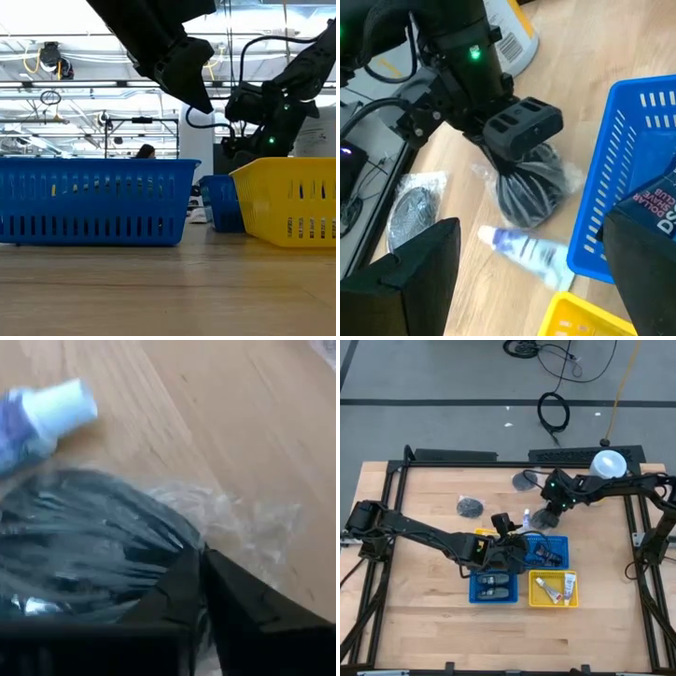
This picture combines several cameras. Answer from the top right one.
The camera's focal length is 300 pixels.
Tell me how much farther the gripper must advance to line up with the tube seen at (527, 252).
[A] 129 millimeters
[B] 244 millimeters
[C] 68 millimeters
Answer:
A
